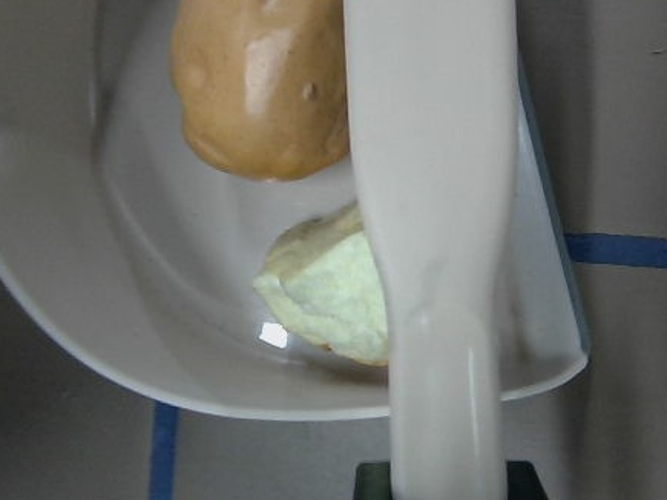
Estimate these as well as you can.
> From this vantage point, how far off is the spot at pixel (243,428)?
28.2 centimeters.
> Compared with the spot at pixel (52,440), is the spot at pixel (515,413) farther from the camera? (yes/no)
No.
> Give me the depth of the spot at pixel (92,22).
27.0 centimeters.
